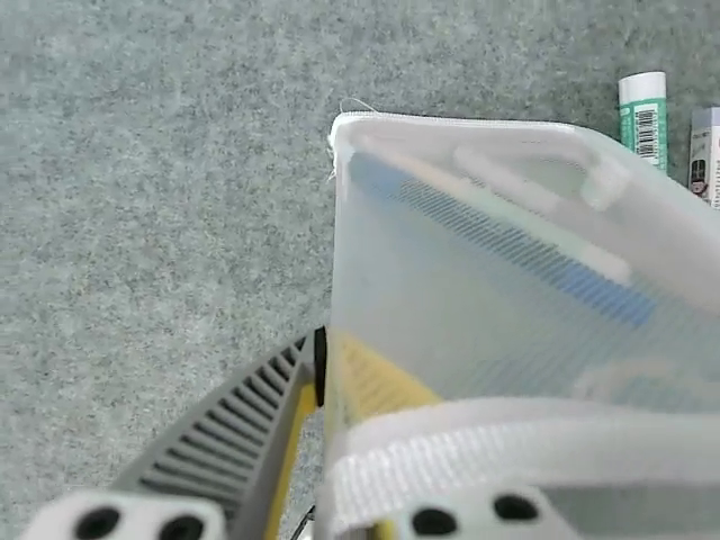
Input: Which object has the greater depth, the pouch located at <495, 260> or the green-and-white glue stick located at <644, 118>? Return JSON.
Output: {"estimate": "green-and-white glue stick"}
Input: The spot at <100, 199> is how far from the camera? Answer in metres. Return JSON.
Output: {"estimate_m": 0.254}
Input: Is the spot at <97, 253> in excess of 0.1m from the lens? Return JSON.
Output: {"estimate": true}
Input: Tell me how far into the scene the spot at <119, 214> sits, measured from the camera. Answer in metres. Return JSON.
Output: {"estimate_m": 0.255}
Input: Which of the spot at <349, 403> and the spot at <213, 264> is at the front, depth-wise? Return JSON.
Output: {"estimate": "spot at <349, 403>"}
Input: Tell me the distance from the viewpoint to the spot at <164, 39>. Answer in metres. Return JSON.
Output: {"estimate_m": 0.245}
